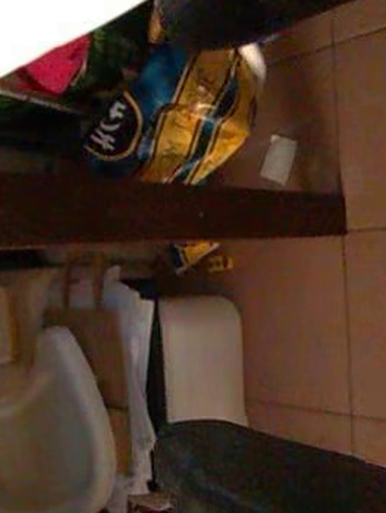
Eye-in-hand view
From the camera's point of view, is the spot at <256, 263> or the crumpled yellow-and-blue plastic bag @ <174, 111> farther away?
When the crumpled yellow-and-blue plastic bag @ <174, 111> and the spot at <256, 263> are compared by camera distance, the farther is the spot at <256, 263>.
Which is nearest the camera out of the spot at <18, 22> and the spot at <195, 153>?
In this photo, of the spot at <18, 22> and the spot at <195, 153>, the one closer to the camera is the spot at <18, 22>.
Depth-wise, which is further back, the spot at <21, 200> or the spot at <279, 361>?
When the spot at <21, 200> and the spot at <279, 361> are compared by camera distance, the farther is the spot at <279, 361>.
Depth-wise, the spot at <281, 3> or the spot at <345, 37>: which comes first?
Out of the spot at <281, 3> and the spot at <345, 37>, closest to the camera is the spot at <281, 3>.
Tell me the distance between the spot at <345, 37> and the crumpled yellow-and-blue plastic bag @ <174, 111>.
The actual distance between the spot at <345, 37> and the crumpled yellow-and-blue plastic bag @ <174, 111> is close to 28.2 centimetres.
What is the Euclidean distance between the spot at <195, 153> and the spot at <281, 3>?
The distance from the spot at <195, 153> to the spot at <281, 3> is 78.1 centimetres.
